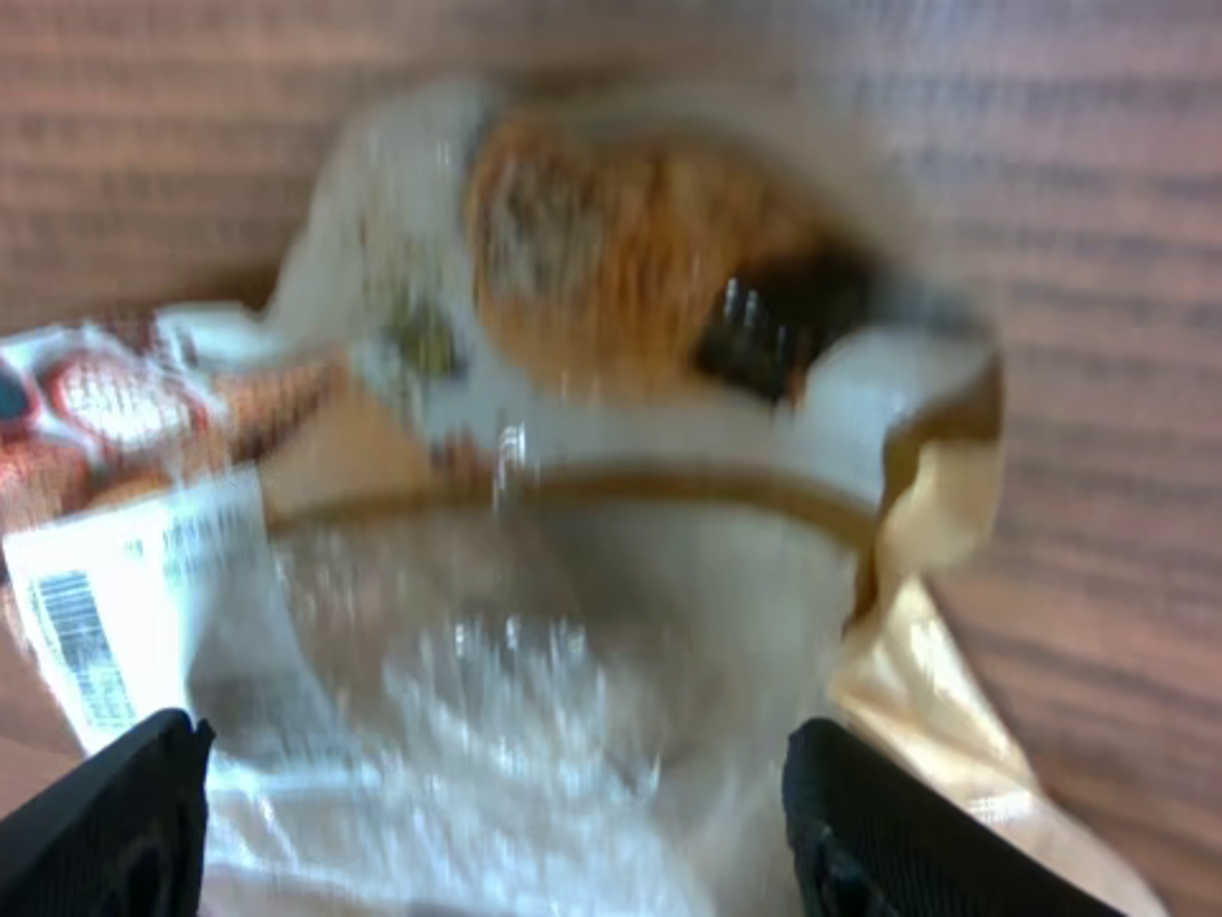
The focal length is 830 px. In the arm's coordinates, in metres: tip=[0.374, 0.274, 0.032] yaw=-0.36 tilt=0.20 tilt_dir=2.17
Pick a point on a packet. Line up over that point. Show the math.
Packet: at (500, 518)
Spot straight below the gripper: (556, 607)
Offset right in the image ~ -0.006 m
Offset up in the image ~ 0.020 m
Image right, in the arm's axes = (cos(yaw), sin(yaw)) = (cos(-0.36), sin(-0.36)) = (0.936, -0.352)
Image up, in the arm's axes = (-sin(yaw), cos(yaw)) = (0.352, 0.936)
Move = offset right * image right + offset up * image up = -0.006 * (0.936, -0.352) + 0.020 * (0.352, 0.936) = (0.001, 0.021) m
Target = tip + move = (0.374, 0.274) + (0.001, 0.021) = (0.375, 0.295) m
Distance to move = sqrt(0.001**2 + 0.021**2) = 0.021 m
Already lined up (within 0.02 m)? 0.021 >= 0.02, so no
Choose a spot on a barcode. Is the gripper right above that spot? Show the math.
Barcode: at (62, 597)
Spot straight below the gripper: (556, 607)
Offset right in the image ~ -0.068 m
Offset up in the image ~ 0.007 m
Image right, in the arm's axes = (cos(yaw), sin(yaw)) = (cos(-0.36), sin(-0.36)) = (0.936, -0.352)
Image up, in the arm's axes = (-sin(yaw), cos(yaw)) = (0.352, 0.936)
Move = offset right * image right + offset up * image up = -0.068 * (0.936, -0.352) + 0.007 * (0.352, 0.936) = (-0.061, 0.030) m
Target = tip + move = (0.374, 0.274) + (-0.061, 0.030) = (0.313, 0.304) m
Distance to move = sqrt((-0.061)**2 + 0.030**2) = 0.068 m
Lined up (within 0.02 m)? 0.068 >= 0.02, so no
